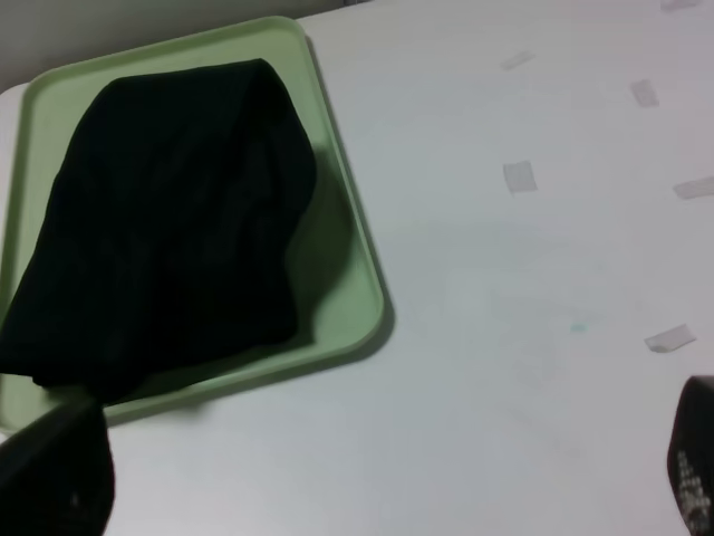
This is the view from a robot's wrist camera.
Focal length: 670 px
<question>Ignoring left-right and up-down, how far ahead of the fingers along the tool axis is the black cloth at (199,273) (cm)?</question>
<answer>18.0</answer>
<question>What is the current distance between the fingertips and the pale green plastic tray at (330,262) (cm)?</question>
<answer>22.8</answer>
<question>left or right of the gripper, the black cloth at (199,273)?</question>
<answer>left</answer>
